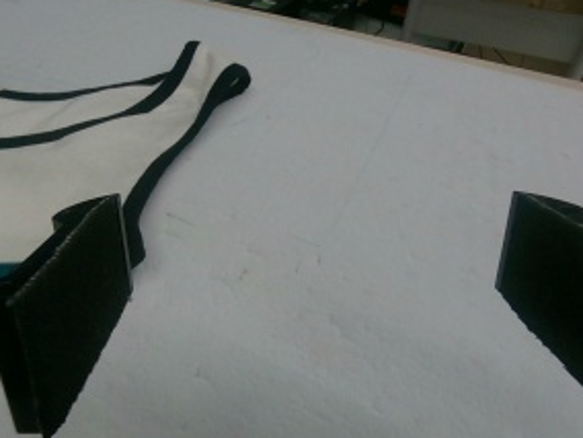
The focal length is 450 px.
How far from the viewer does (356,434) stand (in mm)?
127

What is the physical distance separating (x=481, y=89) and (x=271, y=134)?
172 mm

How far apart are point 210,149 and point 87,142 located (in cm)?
6.3

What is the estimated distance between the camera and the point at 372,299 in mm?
166

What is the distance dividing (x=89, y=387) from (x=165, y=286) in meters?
0.043

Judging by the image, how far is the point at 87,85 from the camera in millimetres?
269

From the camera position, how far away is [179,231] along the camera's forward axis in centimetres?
18.2

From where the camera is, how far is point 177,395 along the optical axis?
129 millimetres

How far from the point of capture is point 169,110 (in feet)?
0.848

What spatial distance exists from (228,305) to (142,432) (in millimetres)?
50

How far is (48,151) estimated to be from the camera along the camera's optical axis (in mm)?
213

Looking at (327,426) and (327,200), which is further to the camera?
(327,200)

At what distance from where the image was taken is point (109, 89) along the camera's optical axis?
10.56 inches

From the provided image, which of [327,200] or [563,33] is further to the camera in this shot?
[563,33]

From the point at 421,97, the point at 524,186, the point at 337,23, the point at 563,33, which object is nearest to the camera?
the point at 524,186

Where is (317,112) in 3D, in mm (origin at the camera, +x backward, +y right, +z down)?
(-275, 15, -66)

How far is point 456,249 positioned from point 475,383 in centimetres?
6.2

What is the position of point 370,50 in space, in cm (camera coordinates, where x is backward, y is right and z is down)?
(-36.8, 6.4, -13.8)

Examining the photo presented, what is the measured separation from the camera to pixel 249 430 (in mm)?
124

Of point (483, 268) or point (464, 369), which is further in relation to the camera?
point (483, 268)

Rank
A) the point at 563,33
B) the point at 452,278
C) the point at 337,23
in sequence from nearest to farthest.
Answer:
the point at 452,278 → the point at 563,33 → the point at 337,23

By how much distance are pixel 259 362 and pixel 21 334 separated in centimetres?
9.0

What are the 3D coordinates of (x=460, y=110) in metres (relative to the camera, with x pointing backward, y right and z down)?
(-0.299, 0.111, -0.072)
